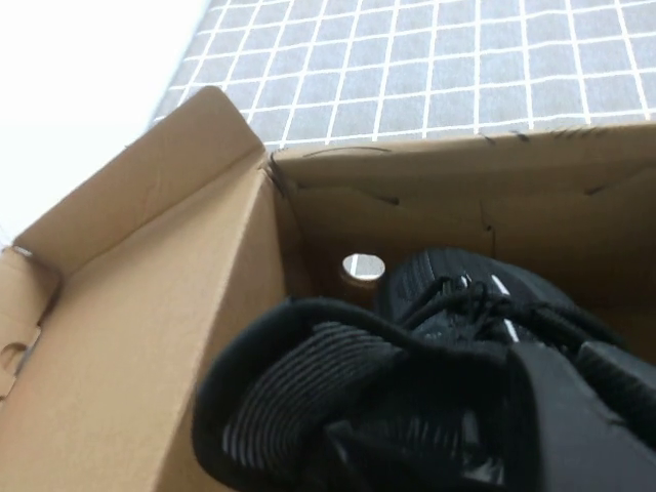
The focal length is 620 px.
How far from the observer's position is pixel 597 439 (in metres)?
0.074

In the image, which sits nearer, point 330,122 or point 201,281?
point 201,281

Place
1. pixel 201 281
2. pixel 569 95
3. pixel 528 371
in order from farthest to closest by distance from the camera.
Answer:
1. pixel 569 95
2. pixel 201 281
3. pixel 528 371

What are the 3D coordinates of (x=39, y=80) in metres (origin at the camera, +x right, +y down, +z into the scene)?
(-0.207, -0.131, 0.457)

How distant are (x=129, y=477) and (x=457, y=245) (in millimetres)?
194

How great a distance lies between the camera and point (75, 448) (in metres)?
0.251

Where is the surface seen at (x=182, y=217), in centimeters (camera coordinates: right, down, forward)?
(-7.3, -2.2, 32.0)

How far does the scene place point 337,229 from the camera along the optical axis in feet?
1.084

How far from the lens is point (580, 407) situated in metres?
0.083

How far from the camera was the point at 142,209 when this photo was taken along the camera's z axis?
1.136ft

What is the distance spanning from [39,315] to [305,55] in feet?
1.159

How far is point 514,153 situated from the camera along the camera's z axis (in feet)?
0.898

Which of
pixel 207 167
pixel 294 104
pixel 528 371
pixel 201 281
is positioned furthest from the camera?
pixel 294 104

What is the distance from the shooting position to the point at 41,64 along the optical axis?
460 millimetres

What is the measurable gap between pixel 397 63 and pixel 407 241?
28.2 centimetres

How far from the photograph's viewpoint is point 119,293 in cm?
32.1

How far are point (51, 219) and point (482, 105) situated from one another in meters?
0.326

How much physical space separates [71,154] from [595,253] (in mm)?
385

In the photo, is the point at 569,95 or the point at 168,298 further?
the point at 569,95

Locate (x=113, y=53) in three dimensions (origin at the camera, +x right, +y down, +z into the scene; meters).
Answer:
(-0.185, -0.181, 0.548)

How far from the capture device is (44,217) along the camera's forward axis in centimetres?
37.1

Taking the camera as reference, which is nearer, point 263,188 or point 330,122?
point 263,188
